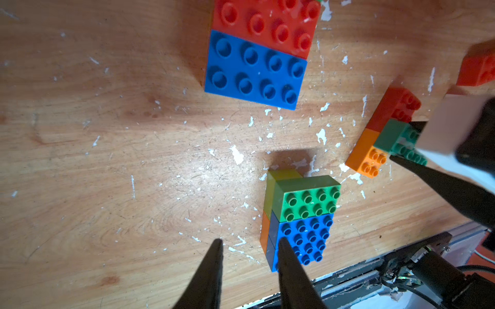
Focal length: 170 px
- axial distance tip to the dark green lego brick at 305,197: 5.9 cm
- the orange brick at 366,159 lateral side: Right
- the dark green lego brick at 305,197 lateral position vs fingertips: 5.0 cm to the right
